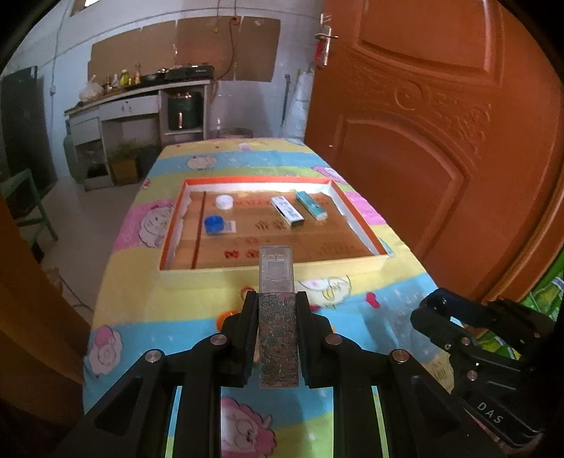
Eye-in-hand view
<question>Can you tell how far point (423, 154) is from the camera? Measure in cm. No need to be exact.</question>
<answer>47 cm.</answer>
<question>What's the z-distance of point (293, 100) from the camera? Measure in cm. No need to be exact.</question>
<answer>127 cm.</answer>
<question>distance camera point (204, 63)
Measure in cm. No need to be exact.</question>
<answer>119 cm.</answer>
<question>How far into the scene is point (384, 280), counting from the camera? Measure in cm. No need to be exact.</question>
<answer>29 cm.</answer>
